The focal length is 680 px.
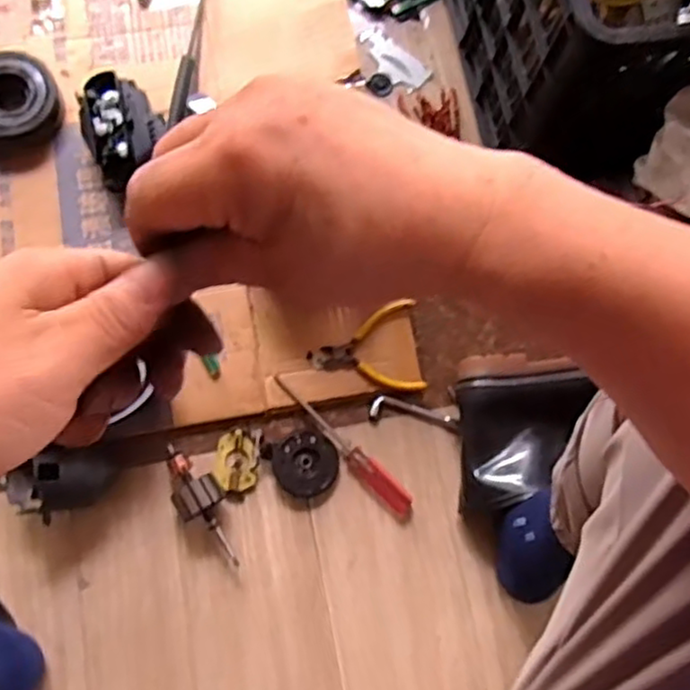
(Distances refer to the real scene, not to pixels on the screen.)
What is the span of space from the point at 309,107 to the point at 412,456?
57.5 cm

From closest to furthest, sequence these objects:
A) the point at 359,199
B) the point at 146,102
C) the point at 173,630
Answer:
1. the point at 359,199
2. the point at 173,630
3. the point at 146,102

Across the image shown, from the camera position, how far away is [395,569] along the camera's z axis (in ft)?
2.35

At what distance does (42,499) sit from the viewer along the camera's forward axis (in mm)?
647

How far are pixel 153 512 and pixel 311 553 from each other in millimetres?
172

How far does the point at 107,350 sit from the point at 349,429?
21.06 inches

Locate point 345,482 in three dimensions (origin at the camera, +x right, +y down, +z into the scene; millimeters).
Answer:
(0, 148, 730)

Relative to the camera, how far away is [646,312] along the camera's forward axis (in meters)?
0.22

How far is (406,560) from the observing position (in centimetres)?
72.1

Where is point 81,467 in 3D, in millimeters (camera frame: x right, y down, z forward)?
(-257, 119, 662)

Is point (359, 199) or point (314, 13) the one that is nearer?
point (359, 199)

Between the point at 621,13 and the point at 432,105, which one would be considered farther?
the point at 432,105

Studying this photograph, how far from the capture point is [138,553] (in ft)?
2.33

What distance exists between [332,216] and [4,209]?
2.277 ft

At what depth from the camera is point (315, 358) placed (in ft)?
2.46

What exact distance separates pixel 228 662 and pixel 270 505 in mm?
160

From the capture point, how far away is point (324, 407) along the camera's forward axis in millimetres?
742

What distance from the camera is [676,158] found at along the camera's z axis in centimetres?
62.8

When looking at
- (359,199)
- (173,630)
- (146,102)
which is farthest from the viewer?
(146,102)

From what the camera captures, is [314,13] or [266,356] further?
[314,13]

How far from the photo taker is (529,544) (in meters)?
0.64

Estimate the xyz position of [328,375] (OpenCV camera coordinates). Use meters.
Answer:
(-0.018, 0.034, 0.742)
